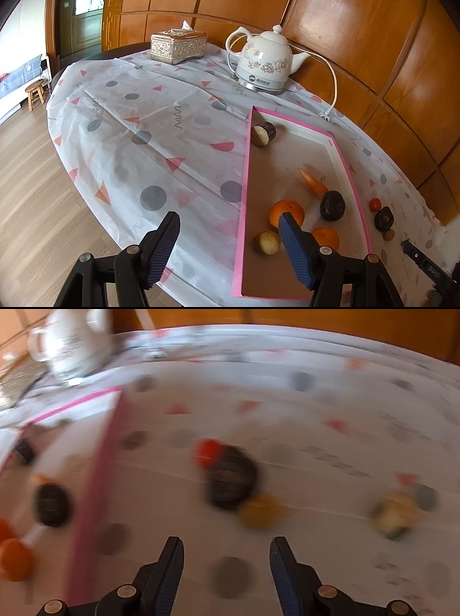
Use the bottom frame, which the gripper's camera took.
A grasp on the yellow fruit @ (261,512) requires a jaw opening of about 0.029 meters.
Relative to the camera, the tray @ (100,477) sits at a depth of 0.218 meters.
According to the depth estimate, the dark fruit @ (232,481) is 0.191 meters from the camera.
